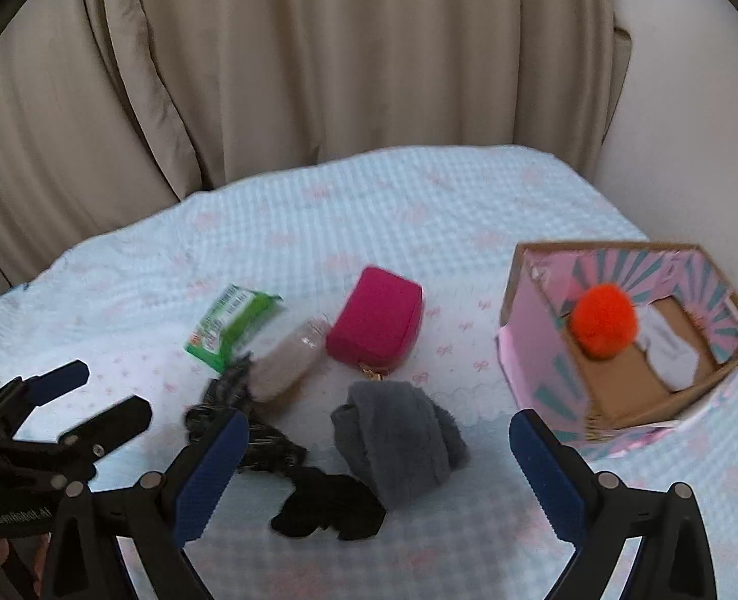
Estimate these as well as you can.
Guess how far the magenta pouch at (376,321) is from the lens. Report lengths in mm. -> 260 millimeters
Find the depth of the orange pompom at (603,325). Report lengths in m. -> 0.214 meters
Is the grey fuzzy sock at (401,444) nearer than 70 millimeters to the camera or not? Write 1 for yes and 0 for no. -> 0
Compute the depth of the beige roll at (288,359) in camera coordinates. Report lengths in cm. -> 26.4 centimeters
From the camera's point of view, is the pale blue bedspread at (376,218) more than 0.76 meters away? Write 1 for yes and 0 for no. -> 0
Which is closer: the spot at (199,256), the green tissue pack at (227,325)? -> the green tissue pack at (227,325)
